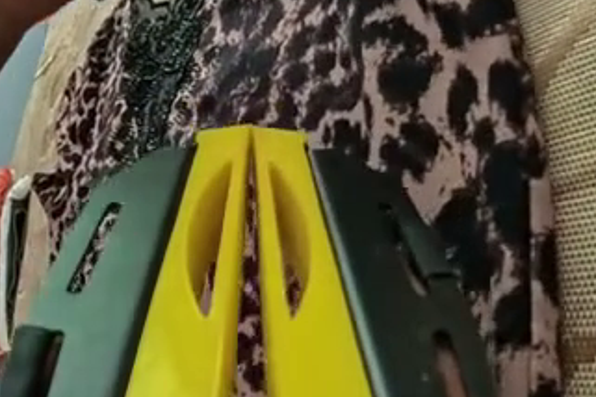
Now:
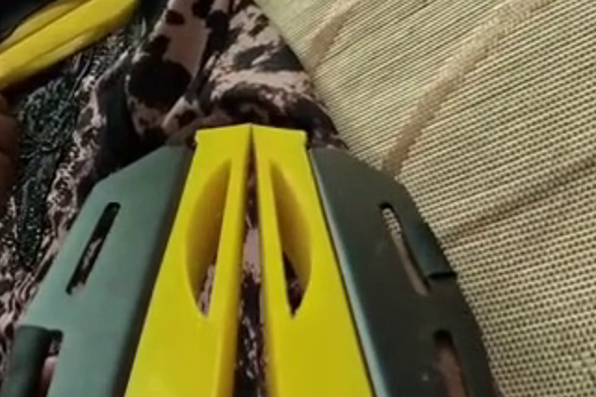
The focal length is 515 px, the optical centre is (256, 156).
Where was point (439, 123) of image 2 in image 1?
[595, 36]
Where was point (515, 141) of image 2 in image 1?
out of view
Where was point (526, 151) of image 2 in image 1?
out of view
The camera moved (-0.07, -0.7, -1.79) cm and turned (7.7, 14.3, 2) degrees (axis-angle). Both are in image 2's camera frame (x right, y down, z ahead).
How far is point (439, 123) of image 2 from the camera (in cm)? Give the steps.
Match in image 1: (595, 36)
Lens distortion: too large to triangulate
Depth ≈ 16.9 cm
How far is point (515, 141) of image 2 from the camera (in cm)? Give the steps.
Match in image 1: out of view, so can't triangulate
Depth ≈ 14.7 cm
